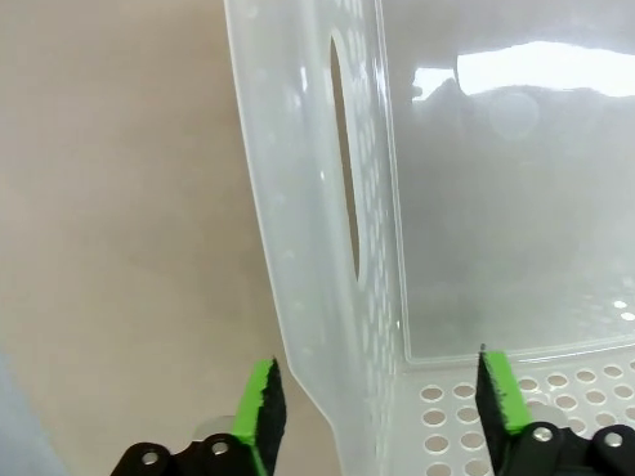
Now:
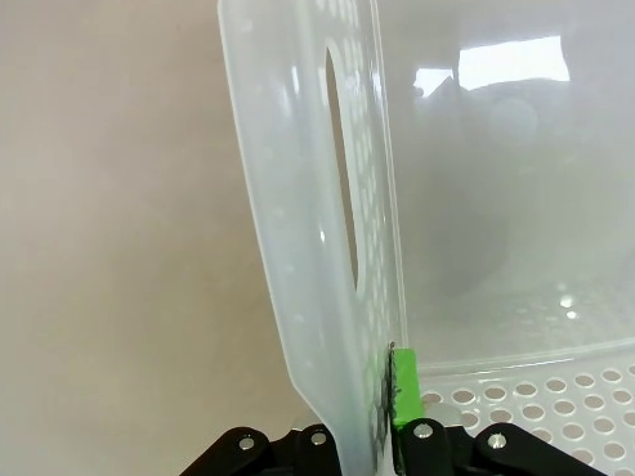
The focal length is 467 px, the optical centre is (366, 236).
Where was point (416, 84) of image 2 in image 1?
moved
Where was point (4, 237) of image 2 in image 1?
[545, 257]
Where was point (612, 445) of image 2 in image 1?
out of view
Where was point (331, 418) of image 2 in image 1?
on the gripper
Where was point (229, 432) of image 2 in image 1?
on the gripper
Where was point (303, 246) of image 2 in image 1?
moved
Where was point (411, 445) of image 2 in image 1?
on the gripper
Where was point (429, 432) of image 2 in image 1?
on the gripper
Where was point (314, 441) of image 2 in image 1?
on the gripper
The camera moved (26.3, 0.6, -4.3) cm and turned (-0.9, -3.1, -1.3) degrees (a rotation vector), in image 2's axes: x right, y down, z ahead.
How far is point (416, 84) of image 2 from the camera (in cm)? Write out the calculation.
In image 1: it moved, so can't triangulate
Estimated depth ≈ 15.4 cm
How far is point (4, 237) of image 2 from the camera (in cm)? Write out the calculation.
In image 1: (545, 257)
Lens distortion: too large to triangulate
Estimated depth ≈ 19.6 cm
